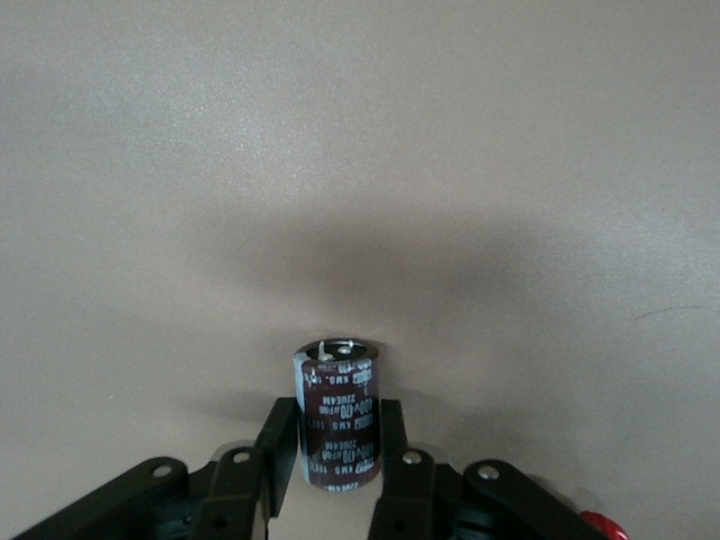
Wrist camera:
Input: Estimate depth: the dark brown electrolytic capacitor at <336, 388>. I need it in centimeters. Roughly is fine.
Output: Roughly 14 centimeters
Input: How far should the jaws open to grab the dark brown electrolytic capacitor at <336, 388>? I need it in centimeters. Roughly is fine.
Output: Roughly 3 centimeters
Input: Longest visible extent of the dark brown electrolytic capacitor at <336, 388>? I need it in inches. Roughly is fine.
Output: Roughly 2 inches
